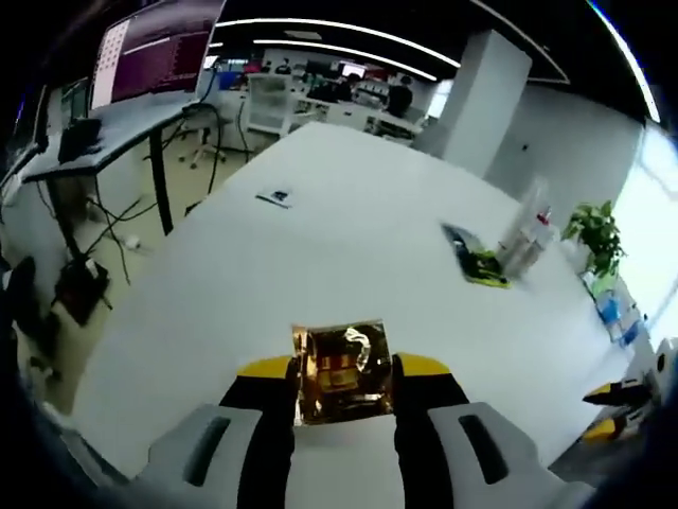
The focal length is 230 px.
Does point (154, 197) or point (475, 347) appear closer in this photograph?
point (475, 347)

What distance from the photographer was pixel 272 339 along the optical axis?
17.1 centimetres

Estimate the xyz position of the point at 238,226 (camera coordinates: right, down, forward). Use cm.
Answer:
(-13.1, -3.5, 25.9)

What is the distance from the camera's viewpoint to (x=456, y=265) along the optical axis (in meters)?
0.319

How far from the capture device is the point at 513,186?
92.80 inches

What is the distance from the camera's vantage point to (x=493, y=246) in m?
0.412

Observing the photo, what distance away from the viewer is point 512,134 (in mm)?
2305

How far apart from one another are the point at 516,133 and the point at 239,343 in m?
3.855

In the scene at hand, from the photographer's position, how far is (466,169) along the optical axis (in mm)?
2458

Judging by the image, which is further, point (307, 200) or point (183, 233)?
point (307, 200)

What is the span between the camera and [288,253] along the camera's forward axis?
24.8cm

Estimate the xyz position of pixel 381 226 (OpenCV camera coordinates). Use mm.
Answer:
(59, -43, 341)

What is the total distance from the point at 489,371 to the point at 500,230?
18.13 inches

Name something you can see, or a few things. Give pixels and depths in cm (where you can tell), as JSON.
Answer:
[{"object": "crinkled gold foil packet", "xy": [341, 371]}, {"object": "white table", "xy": [350, 233], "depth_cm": 30.6}, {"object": "green packet", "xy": [474, 257], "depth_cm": 34.3}]

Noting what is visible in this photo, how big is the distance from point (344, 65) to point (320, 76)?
1.990 ft

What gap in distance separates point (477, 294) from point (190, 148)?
9.473ft

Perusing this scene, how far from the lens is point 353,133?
85.7cm

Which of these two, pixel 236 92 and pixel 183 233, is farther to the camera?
pixel 236 92
